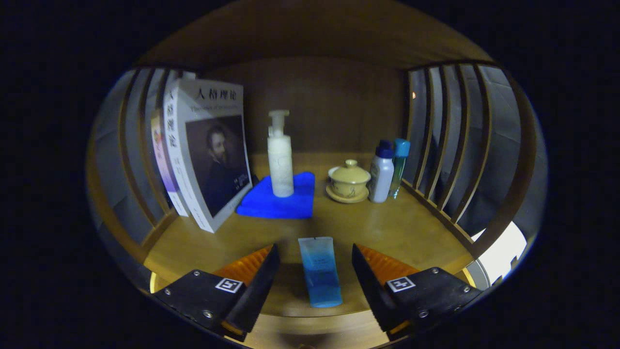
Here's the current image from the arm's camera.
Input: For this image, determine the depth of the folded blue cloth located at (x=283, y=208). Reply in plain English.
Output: The camera is 26.0 centimetres from the folded blue cloth located at (x=283, y=208).
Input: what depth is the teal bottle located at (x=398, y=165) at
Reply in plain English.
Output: Approximately 29.0 centimetres.
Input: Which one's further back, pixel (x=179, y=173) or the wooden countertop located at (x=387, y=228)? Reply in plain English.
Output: The wooden countertop located at (x=387, y=228) is farther.
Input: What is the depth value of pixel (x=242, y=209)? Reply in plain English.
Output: The depth is 25.5 centimetres.
